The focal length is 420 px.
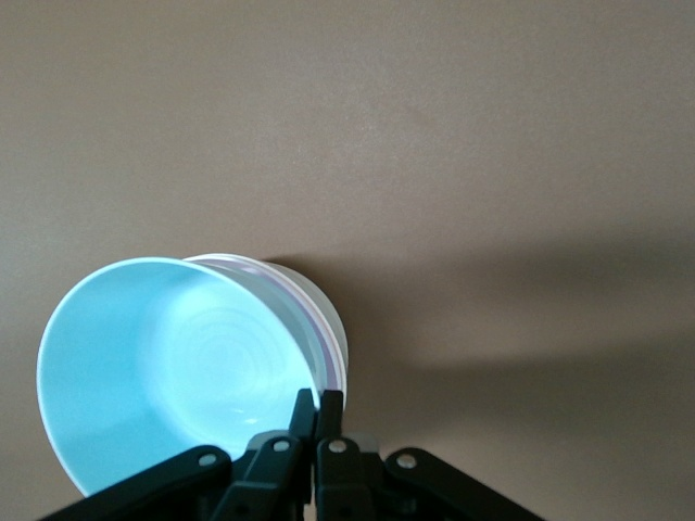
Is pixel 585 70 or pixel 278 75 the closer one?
pixel 585 70

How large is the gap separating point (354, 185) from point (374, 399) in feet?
0.392

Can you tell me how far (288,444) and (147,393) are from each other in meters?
0.116

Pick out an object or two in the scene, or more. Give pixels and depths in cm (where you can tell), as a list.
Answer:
- blue bowl (163, 369): 20.4 cm
- white bowl (315, 299)

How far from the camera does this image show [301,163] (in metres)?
0.228

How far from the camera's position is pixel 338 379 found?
178 millimetres

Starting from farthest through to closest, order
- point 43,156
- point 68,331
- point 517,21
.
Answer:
point 43,156
point 517,21
point 68,331

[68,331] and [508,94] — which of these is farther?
[508,94]

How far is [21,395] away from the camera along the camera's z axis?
30.3cm

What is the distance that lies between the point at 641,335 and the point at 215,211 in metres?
0.231

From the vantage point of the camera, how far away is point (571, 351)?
20.6 centimetres

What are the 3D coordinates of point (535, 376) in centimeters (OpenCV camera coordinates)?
(9.4, 5.8, 21.2)

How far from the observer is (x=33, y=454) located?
307mm

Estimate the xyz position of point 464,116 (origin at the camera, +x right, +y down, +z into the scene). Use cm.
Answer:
(5.6, -7.1, 20.4)

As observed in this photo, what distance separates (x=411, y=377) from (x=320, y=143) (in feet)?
0.443

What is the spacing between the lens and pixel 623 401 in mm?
203

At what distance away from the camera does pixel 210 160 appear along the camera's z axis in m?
0.241

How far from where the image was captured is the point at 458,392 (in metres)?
0.223
